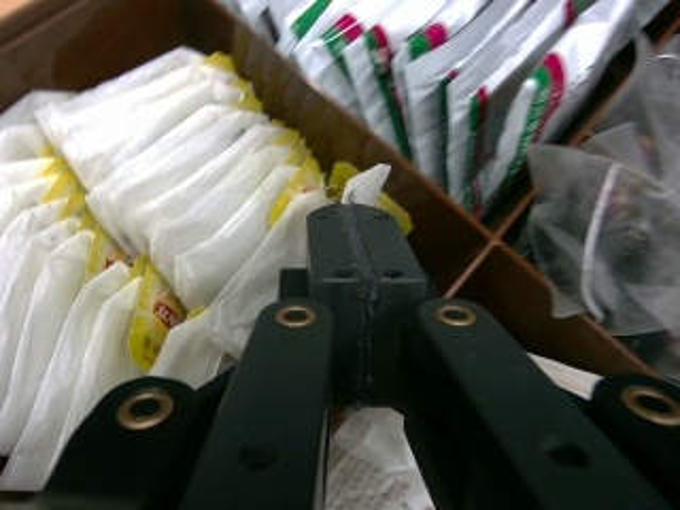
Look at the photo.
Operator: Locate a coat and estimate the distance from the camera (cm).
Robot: I'd need a view that shows the coat, and this one doesn't.
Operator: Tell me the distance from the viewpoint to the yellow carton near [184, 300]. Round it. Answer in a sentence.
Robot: No yellow carton in view, so I can't say.
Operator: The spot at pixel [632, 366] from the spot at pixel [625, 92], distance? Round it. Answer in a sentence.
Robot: It's about 8 centimetres.
